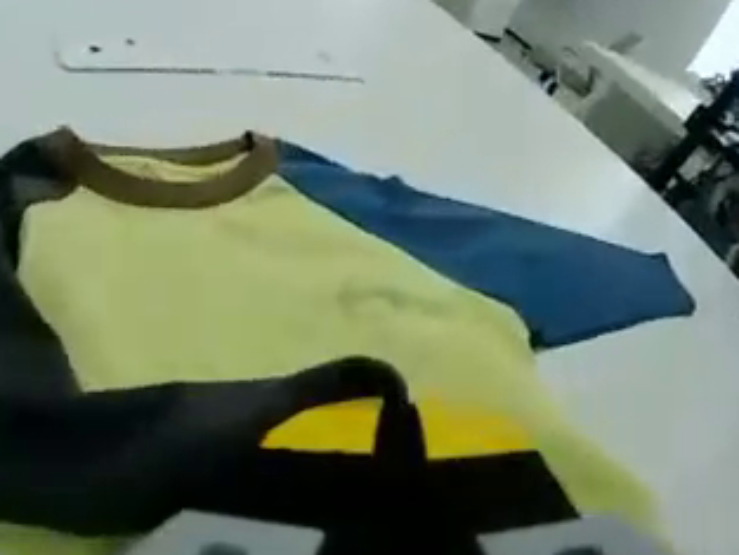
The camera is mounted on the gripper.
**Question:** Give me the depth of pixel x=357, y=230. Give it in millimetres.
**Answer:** 307

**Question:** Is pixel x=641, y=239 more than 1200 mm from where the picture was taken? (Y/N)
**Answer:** N

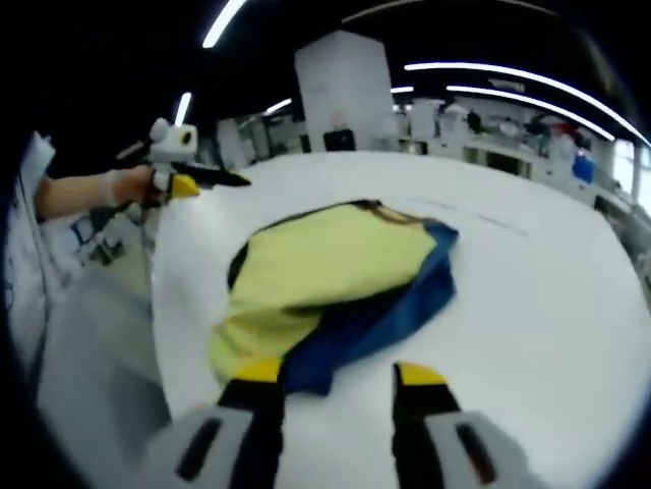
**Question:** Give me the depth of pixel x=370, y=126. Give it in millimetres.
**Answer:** 2587

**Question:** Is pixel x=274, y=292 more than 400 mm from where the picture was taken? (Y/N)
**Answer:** N

